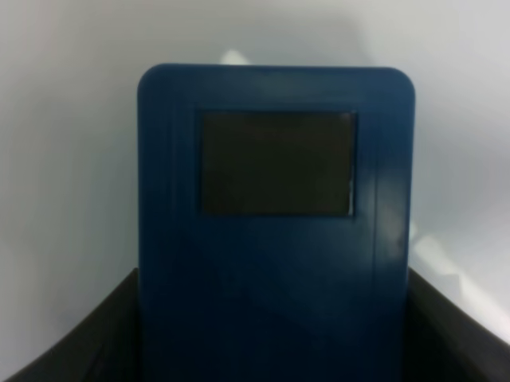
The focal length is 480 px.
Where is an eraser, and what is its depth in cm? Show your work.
Position in the image: (274, 222)
Edges: (139, 223), (409, 223)
Size in pixels = 409 − 139 = 270 px
Actual size ≈ 5.5 cm
Distance from the camera = focal length × actual size ÷ size in pixels = 480 × 5.5 ÷ 270 = 9.8 cm
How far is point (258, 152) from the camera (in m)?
0.095
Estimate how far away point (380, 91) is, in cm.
9.7
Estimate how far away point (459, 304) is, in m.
0.155
